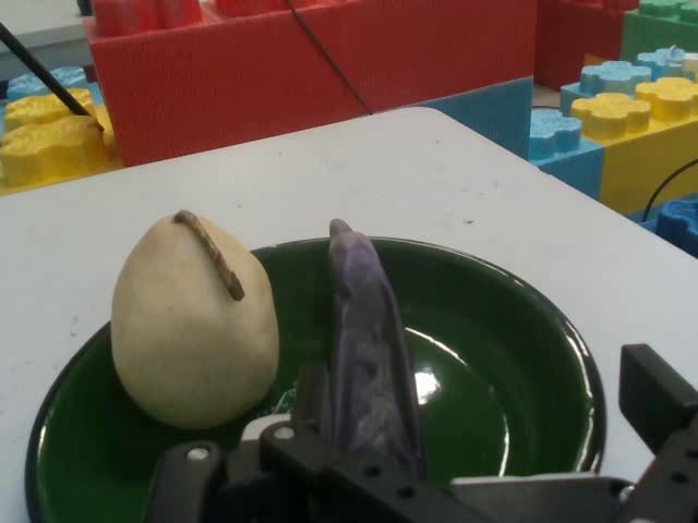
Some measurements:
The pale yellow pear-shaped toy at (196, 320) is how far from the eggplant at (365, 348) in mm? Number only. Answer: 69
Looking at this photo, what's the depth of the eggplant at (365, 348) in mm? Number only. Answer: 269
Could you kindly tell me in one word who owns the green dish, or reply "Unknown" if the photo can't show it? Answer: Unknown
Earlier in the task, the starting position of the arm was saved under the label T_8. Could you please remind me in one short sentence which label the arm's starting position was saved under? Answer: The arm's starting position was saved under the label T_8.
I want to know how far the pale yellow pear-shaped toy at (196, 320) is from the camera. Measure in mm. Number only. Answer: 249
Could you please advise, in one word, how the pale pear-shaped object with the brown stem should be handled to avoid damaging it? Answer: Gently
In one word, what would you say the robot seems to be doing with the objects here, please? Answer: Grasping
